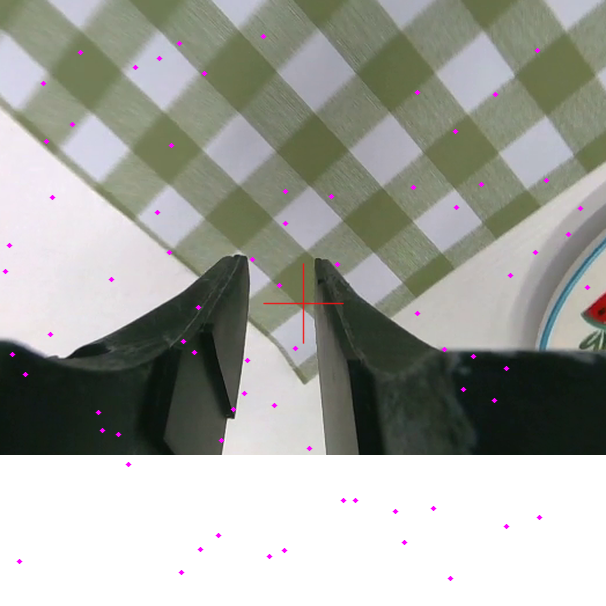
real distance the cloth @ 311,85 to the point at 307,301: 11cm.
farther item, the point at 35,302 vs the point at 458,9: The point at 35,302.
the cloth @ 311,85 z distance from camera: 20cm.
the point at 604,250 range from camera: 22cm.
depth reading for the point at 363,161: 21cm.
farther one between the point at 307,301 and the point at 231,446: The point at 231,446.
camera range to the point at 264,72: 20cm.
